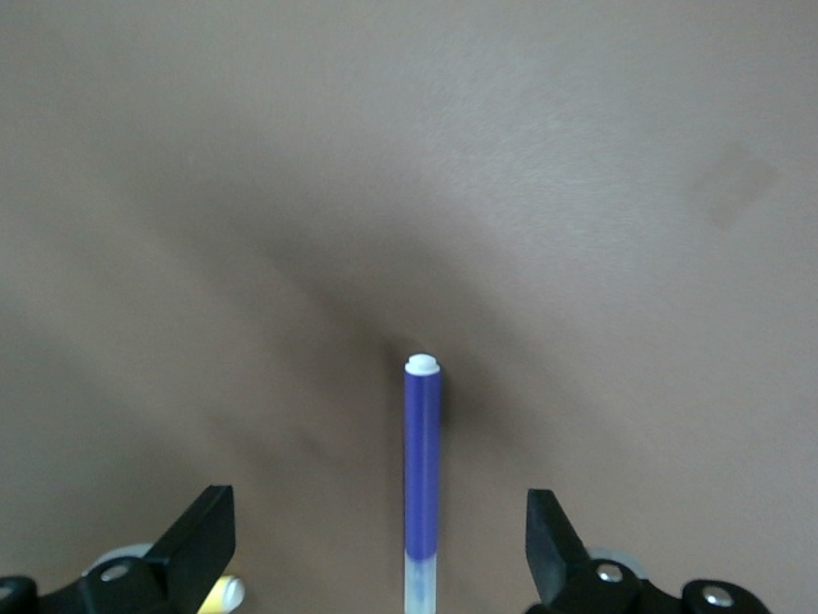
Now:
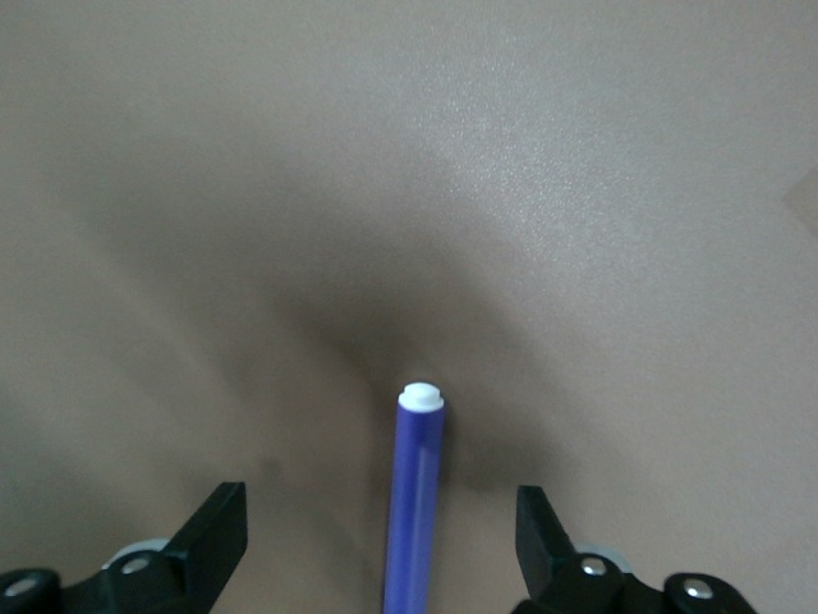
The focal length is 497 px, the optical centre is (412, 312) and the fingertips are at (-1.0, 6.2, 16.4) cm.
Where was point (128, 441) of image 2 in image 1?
[193, 409]
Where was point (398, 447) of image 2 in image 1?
[407, 410]
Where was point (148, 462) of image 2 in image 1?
[209, 425]
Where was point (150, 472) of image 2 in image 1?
[211, 434]
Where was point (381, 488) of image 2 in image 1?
[396, 438]
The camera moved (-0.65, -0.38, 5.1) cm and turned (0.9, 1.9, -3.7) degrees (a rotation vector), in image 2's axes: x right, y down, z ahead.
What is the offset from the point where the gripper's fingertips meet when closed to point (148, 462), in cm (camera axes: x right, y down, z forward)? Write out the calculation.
Match in image 1: (209, 425)
Lens distortion: small
With the camera's turn undone = (209, 425) rotated by (-0.9, -1.9, 3.7) degrees = (181, 421)
Disparity in y = 421 - 462 = -41 px
Pixels from centre = 421 - 312 = 109 px
Depth = (focal length * move down - pixels from centre * move ahead) / disparity = (497 * (-0.38) - 109 * 5.1) / (-41) = (-188.86 - 555.9) / (-41) = -744.76 / (-41) = 18.2 cm
Right of the camera = (x - centre x) * depth / focal length = (148 - 412) * 18.2 / 497 = -9.7 cm
Down from the camera = (y - centre y) * depth / focal length = (462 - 312) * 18.2 / 497 = 5.5 cm
From the fingertips = (right, down, depth) - fingertips = (-9.7, 5.5, 18.2) - (-1.0, 6.2, 16.4) = (-8.7, -0.7, 1.8) cm
Is that point where the fingertips would close? no
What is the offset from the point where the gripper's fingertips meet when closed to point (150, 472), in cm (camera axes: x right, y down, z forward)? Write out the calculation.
Match in image 1: (211, 434)
Lens distortion: small
With the camera's turn undone = (211, 434) rotated by (-0.9, -1.9, 3.7) degrees = (183, 430)
Disparity in y = 430 - 472 = -42 px
Pixels from centre = 430 - 312 = 118 px
Depth = (focal length * move down - pixels from centre * move ahead) / disparity = (497 * (-0.38) - 118 * 5.1) / (-42) = (-188.86 - 601.8) / (-42) = -790.66 / (-42) = 18.8 cm
Right of the camera: about -10.1 cm
Down from the camera: about 6.1 cm
From the fingertips = (right, down, depth) - fingertips = (-10.1, 6.1, 18.8) - (-1.0, 6.2, 16.4) = (-9.1, -0.1, 2.4) cm
Is that point where the fingertips would close? no
